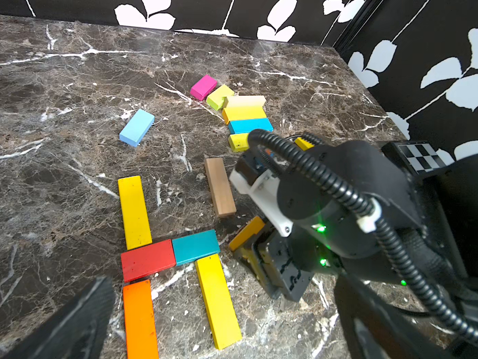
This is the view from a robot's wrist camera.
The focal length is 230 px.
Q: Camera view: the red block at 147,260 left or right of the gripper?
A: Left, that's it.
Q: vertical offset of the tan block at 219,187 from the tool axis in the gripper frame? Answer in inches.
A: In the gripper's own frame, the vertical correction needed to align with the tan block at 219,187 is 4.6in down.
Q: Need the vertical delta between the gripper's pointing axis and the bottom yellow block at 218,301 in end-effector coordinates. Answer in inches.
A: 7.2in down relative to the gripper axis.
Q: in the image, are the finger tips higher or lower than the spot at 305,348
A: In the image, the finger tips appear higher than the spot at 305,348.
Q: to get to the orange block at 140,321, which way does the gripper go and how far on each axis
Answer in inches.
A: The fingertips need to go 3.3in to the left, 6.7in down and 3.1in forward.
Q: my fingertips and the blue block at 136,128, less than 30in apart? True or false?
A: True
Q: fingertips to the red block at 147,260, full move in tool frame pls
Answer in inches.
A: Measured from the fingertips in the end effector's frame, the red block at 147,260 lies 3.4in to the left, 5.6in down and 5.1in forward.
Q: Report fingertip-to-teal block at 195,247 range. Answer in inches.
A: approx 8.5in
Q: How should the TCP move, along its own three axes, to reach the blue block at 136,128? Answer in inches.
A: The hand-frame displacement from the fingertips to the blue block at 136,128 is 5.3in to the left, 1.7in down and 11.1in forward.
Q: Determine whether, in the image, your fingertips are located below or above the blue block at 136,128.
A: In the image, the fingertips are below the blue block at 136,128.
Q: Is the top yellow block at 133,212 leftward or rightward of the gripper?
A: I'd say left.
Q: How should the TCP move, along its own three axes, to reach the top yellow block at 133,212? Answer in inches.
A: The hand-frame displacement from the fingertips to the top yellow block at 133,212 is 4.5in to the left, 4.3in down and 6.8in forward.
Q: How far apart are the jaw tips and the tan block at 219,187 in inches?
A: The fingertips are 10.3in from the tan block at 219,187.
